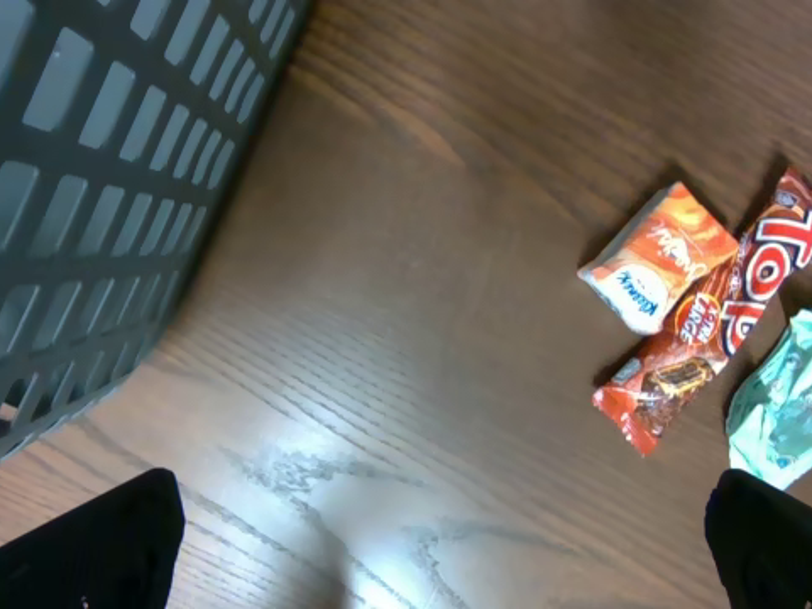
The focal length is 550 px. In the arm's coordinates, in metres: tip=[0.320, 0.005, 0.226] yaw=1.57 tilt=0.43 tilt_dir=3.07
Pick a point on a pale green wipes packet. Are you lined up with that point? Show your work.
Pale green wipes packet: at (797, 398)
Spot straight below the gripper: (426, 350)
Gap right in the picture ~ 0.207 m
Gap up in the picture ~ -0.021 m
Picture right, in the arm's axes = (cos(yaw), sin(yaw)) = (cos(1.57), sin(1.57)) = (0.001, 1.000)
Picture up, in the arm's axes = (-sin(yaw), cos(yaw)) = (-1.000, 0.001)
Move = gap right * picture right + gap up * picture up = 0.207 * (0.001, 1.000) + (-0.021) * (-1.000, 0.001) = (0.021, 0.207) m
New position = tip + move = (0.320, 0.005) + (0.021, 0.207) = (0.341, 0.212) m
Length of the move = sqrt(0.021**2 + 0.207**2) = 0.208 m
Lined up (within 0.02 m)? 0.208 >= 0.02, so no
